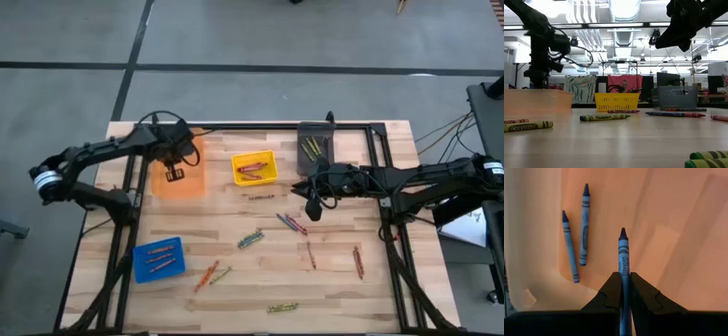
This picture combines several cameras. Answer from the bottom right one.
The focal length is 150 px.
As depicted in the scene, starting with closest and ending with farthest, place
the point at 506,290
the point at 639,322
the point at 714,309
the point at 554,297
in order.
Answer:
the point at 639,322 → the point at 714,309 → the point at 554,297 → the point at 506,290

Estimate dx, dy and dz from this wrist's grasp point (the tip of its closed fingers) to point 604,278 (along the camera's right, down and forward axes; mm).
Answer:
(-22, 14, 82)

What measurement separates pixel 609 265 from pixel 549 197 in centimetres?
10.3

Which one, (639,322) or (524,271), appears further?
(524,271)

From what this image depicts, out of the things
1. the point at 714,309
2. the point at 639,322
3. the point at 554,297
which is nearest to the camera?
the point at 639,322

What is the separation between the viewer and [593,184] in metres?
0.157

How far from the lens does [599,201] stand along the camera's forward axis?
16.1 centimetres

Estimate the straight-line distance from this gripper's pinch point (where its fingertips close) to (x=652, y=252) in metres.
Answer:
0.064

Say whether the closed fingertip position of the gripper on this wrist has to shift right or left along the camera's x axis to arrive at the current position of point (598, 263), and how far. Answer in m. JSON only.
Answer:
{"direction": "left", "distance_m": 0.028}

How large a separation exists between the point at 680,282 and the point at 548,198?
0.558ft

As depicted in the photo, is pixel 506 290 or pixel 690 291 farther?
pixel 506 290

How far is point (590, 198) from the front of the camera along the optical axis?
0.163 m

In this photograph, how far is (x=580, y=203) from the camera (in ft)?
0.552

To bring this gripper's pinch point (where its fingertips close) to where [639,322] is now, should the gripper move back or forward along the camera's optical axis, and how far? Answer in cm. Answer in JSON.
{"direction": "back", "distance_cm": 3.6}

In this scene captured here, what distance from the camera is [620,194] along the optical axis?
152mm

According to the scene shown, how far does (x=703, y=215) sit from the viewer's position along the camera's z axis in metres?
0.137

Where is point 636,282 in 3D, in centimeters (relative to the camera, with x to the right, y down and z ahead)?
(1.2, 1.8, 8.8)

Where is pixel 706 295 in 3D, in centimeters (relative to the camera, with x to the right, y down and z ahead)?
(9.5, 4.6, 15.9)

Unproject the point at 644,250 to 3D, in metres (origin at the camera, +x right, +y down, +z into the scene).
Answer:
(0.031, -0.002, 0.164)

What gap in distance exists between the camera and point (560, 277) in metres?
0.207

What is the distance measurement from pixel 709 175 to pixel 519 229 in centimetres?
17.6

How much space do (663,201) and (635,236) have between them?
4.4 cm

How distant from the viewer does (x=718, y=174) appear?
12.4cm

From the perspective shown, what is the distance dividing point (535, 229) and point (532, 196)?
3.5 cm

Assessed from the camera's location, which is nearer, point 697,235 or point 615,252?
point 697,235

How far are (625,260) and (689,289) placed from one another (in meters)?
0.098

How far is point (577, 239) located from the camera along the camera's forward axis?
184 millimetres
